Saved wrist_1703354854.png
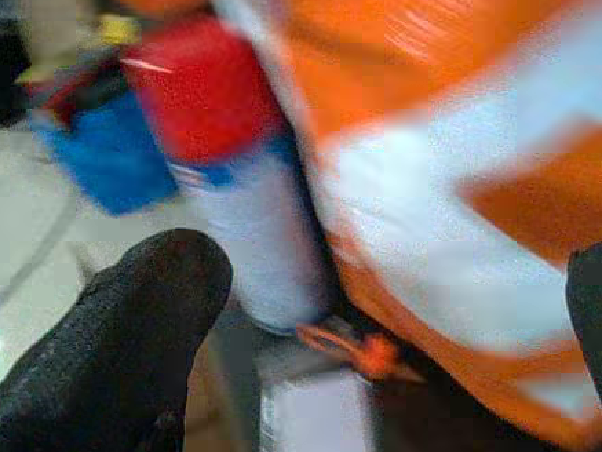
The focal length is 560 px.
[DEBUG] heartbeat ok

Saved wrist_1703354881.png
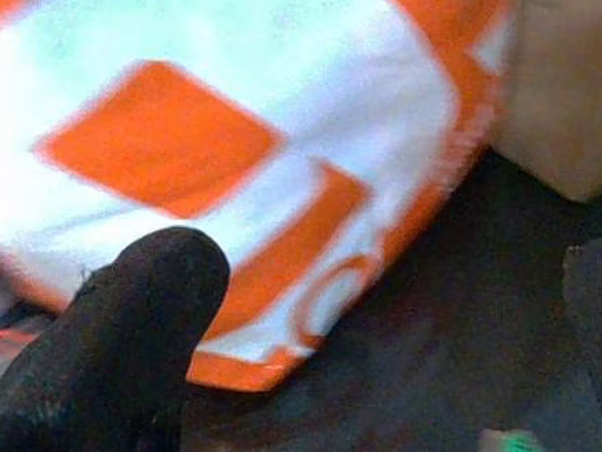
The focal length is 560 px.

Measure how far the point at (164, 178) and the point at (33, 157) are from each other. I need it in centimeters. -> 4.1
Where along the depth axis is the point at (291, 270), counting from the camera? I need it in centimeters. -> 25.8
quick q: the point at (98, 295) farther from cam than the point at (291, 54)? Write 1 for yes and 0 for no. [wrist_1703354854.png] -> 0
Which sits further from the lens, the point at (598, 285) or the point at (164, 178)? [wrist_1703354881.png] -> point at (164, 178)
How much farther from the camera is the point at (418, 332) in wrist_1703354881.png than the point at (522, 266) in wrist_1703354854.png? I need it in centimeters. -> 10.5
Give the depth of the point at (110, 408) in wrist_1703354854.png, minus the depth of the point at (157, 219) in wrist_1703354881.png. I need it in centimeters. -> -14.5
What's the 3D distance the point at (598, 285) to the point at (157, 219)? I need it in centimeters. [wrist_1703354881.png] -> 15.9
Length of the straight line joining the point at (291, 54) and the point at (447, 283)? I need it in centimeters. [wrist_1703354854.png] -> 11.9
